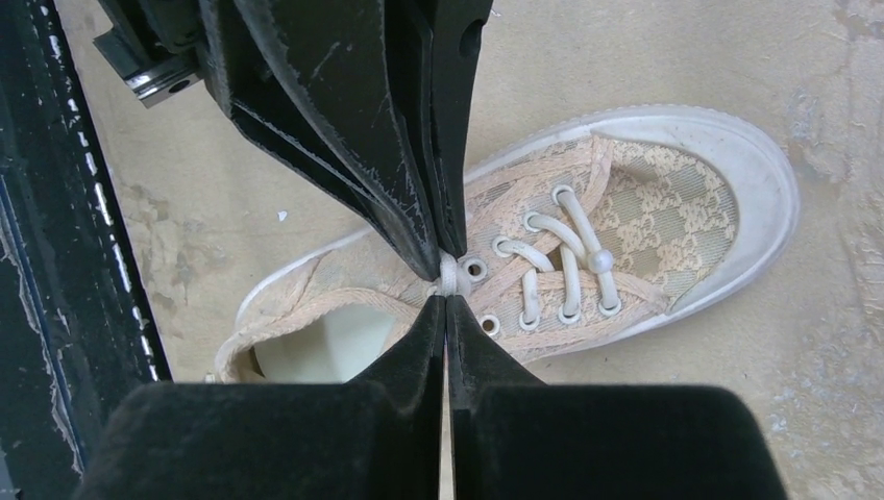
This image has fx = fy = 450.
Relative to my fingertips, how far to the side is the shoe near (634, 207)? (in millimetres) Positive means right.
=> 77
What's the forward offset of the shoe near (634, 207) from the fingertips along the tool axis? (in millimetres)
=> 50
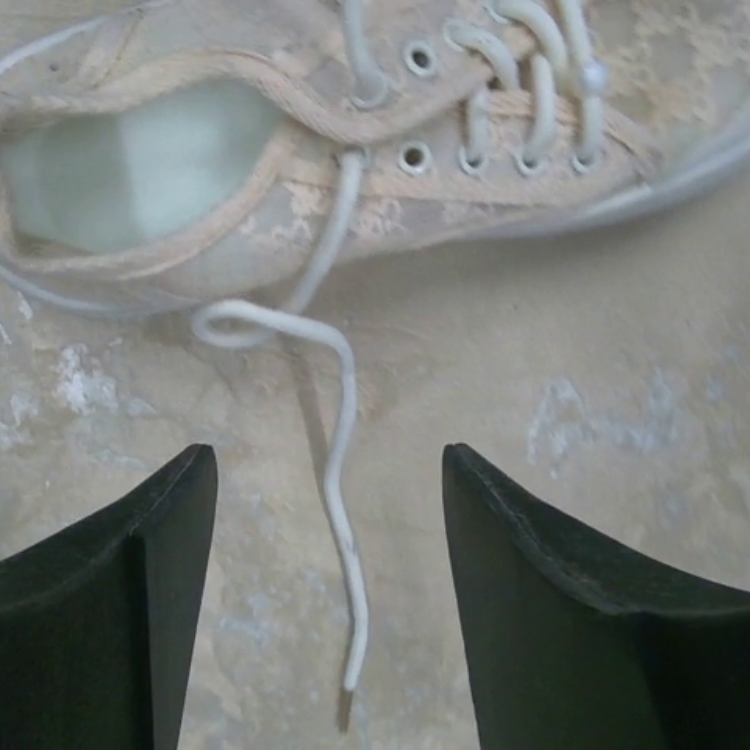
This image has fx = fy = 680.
Relative to my fingertips, how far to the side is the shoe near (208, 147)? (in millimetres) Positive means right.
=> -27
What's the forward offset of the shoe near (208, 147) from the fingertips along the tool axis? (in millimetres)
=> 56
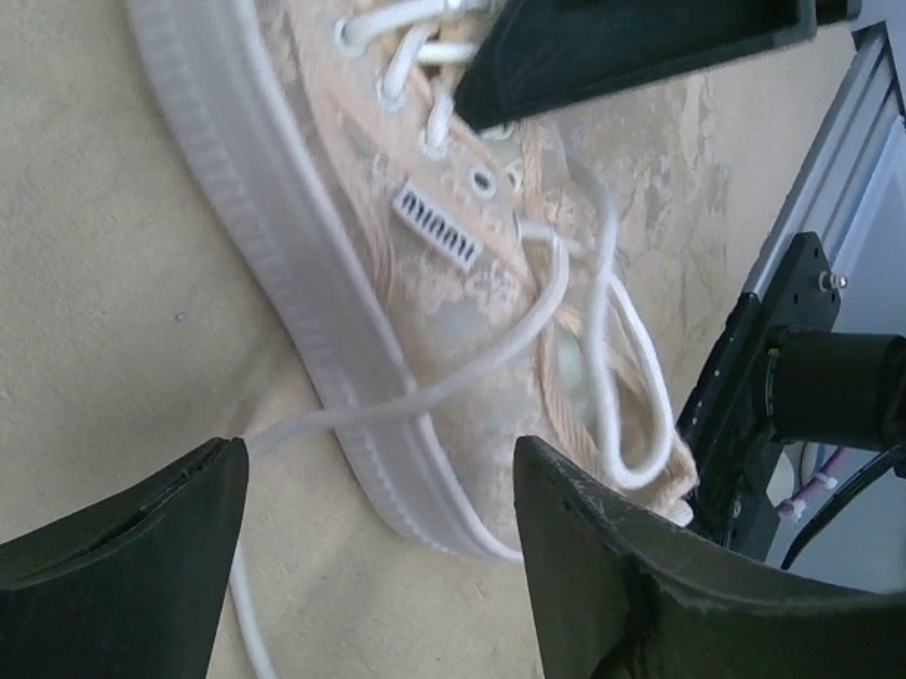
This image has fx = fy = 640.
Relative to my fingertips, how far to the side is the shoe near (385, 209)? (in millimetres) Count right as positive.
=> 2
What's the forward offset of the shoe near (385, 209) from the fingertips along the tool axis? (in millimetres)
=> 43
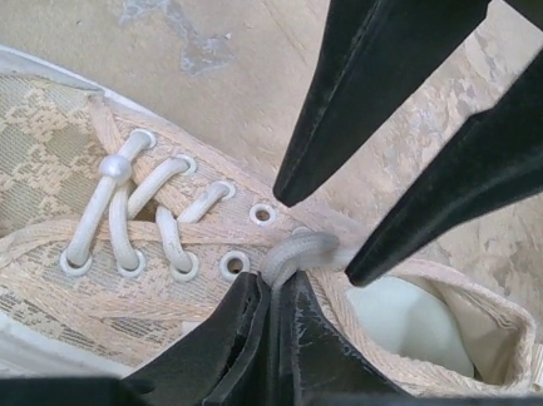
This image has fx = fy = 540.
Relative to my fingertips, how far to the side is the shoe near (44, 227)? (in millimetres) Count right as positive.
=> -67
What's the forward offset of the shoe near (44, 227) from the fingertips along the tool axis? (in millimetres)
=> 16
